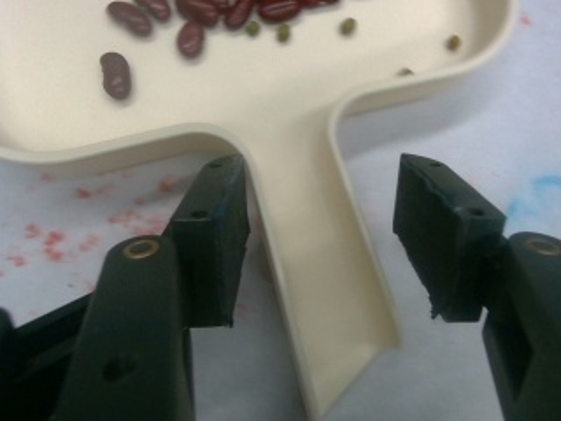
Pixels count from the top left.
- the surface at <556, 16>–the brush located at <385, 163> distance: no brush in this image
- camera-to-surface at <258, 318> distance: 4.4 inches
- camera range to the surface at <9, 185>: 4.8 inches
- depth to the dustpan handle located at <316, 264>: 4.6 inches
